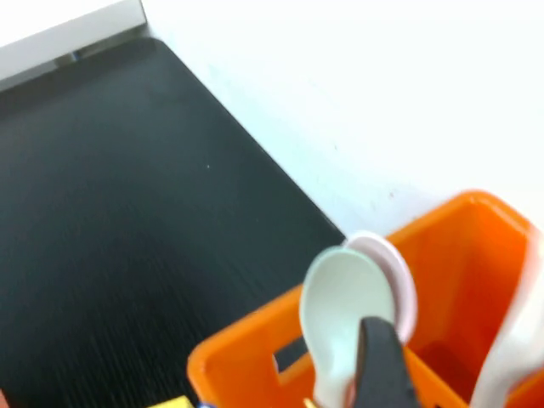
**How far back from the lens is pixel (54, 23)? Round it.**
23 in

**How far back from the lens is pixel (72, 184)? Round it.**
17 in

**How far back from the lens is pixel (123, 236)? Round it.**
16 in

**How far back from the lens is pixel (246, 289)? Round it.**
14 in

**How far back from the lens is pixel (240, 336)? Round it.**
9 in

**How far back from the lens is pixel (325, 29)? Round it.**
11 in

